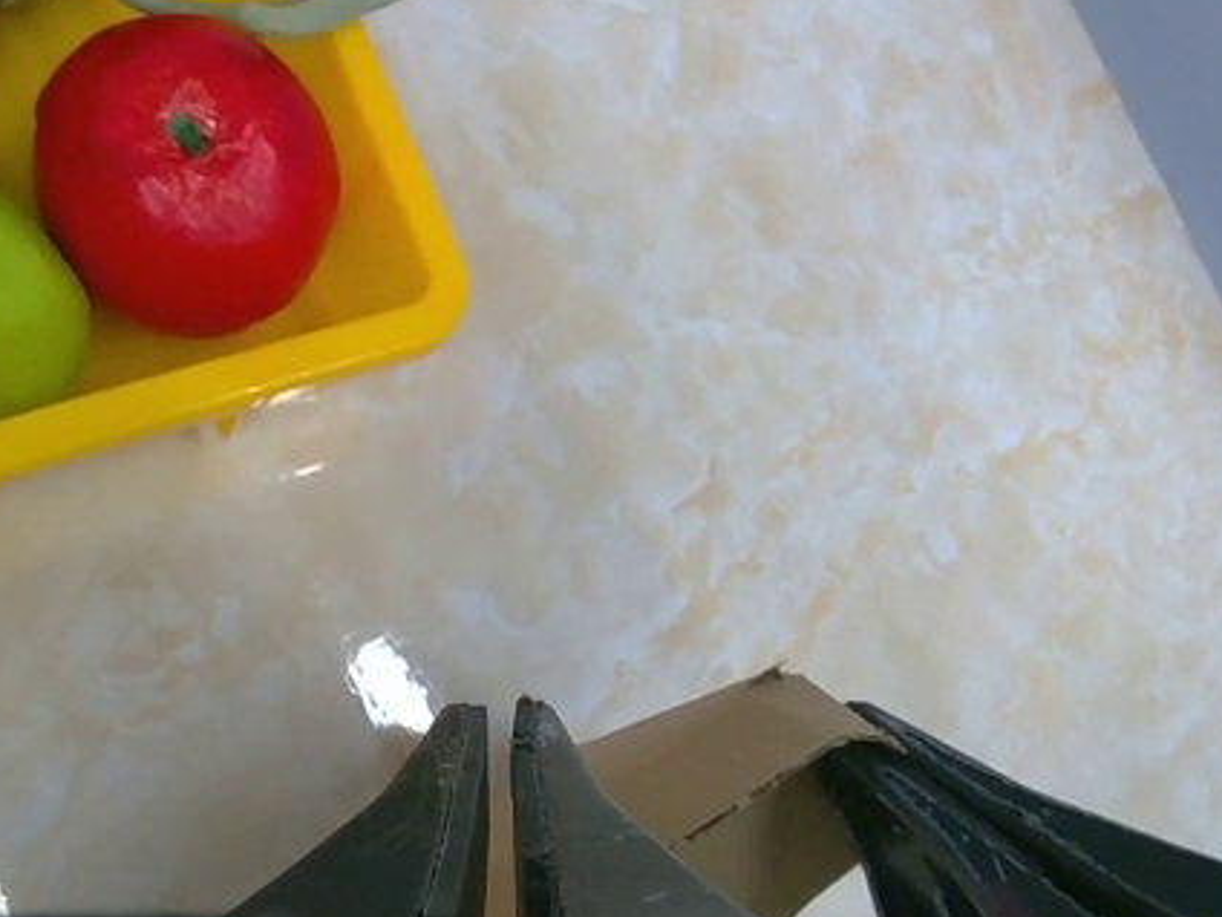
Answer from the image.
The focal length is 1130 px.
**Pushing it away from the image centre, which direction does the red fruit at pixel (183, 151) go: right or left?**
Left

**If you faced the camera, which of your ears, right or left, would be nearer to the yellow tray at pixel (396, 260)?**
Right

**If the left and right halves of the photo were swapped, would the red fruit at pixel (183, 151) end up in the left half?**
No

